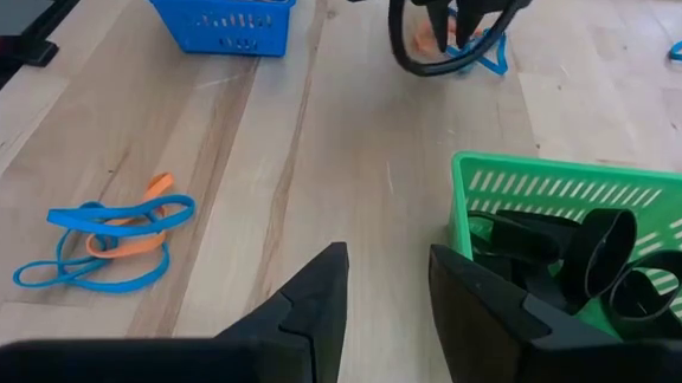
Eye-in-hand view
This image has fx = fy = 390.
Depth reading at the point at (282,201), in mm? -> 257 mm
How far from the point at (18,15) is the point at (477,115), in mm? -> 2046 mm
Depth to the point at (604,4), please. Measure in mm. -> 433 mm
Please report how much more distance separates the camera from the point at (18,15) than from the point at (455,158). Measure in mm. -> 1401 mm
